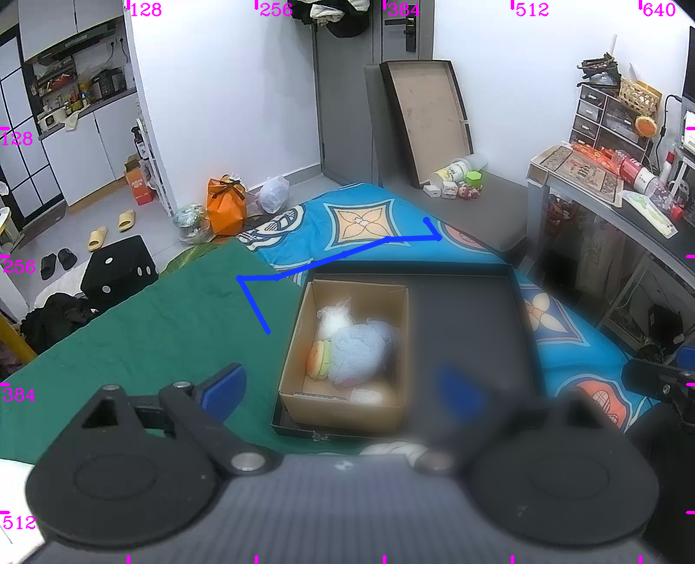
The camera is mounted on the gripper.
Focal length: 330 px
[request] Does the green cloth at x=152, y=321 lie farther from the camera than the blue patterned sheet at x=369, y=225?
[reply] No.
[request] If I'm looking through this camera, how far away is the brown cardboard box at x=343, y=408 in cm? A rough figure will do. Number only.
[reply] 37
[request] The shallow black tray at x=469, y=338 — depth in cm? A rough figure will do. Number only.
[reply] 53
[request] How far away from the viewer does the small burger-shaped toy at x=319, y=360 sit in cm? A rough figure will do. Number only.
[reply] 46
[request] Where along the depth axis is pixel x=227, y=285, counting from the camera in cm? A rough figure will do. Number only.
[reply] 65
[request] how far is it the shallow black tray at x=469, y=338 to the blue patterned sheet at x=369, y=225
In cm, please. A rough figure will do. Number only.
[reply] 37
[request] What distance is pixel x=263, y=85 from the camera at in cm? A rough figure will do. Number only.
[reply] 137
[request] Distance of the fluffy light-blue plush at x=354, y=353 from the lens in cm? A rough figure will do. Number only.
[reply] 44
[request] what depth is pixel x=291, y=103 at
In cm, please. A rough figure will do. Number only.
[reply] 154
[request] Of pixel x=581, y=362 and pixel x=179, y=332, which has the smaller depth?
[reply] pixel x=581, y=362
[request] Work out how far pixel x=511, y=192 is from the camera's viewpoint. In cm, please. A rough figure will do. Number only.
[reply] 94
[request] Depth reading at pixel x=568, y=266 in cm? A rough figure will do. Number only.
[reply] 89
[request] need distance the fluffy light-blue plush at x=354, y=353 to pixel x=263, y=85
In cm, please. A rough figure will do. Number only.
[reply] 153
